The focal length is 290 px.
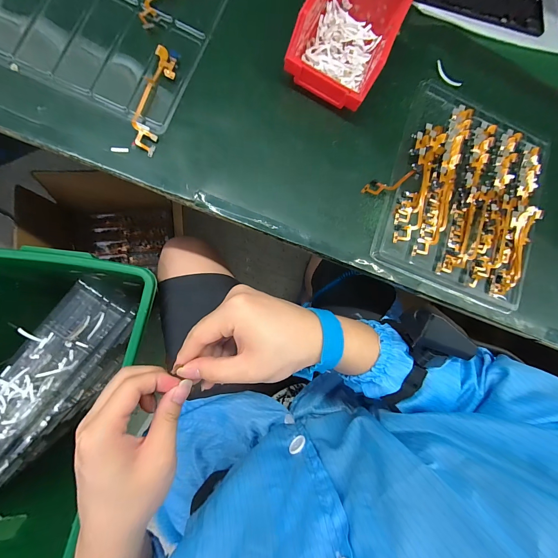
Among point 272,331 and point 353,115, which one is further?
point 353,115

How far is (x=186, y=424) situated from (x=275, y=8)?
1.878 feet

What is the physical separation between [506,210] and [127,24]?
546 millimetres

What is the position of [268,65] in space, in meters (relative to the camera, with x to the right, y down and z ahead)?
(-0.014, -0.272, 0.363)

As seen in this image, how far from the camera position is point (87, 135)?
32.0cm

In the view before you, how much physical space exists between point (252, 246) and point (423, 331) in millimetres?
876

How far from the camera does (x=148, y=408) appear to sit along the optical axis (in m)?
0.244

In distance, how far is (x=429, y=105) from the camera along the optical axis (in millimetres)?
410

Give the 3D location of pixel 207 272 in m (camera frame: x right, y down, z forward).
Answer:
(-0.123, -0.012, 0.489)

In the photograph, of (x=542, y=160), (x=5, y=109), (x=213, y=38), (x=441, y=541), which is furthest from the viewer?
(x=542, y=160)

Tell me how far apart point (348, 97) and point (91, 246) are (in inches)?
33.66

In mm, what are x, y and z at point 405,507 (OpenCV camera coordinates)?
(80, 145, 183)

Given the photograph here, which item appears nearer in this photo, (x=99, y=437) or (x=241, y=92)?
(x=99, y=437)

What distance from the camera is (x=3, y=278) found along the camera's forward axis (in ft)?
1.693

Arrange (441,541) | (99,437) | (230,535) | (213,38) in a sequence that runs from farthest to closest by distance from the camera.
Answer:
(213,38)
(230,535)
(99,437)
(441,541)

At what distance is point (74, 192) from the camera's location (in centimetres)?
79.4

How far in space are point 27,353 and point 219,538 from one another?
0.410 metres

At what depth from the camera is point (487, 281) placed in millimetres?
391

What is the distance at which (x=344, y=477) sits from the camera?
0.229 m

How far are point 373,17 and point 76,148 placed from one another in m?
0.413

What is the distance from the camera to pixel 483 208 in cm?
39.8

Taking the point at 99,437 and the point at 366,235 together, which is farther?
the point at 366,235

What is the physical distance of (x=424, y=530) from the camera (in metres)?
0.169
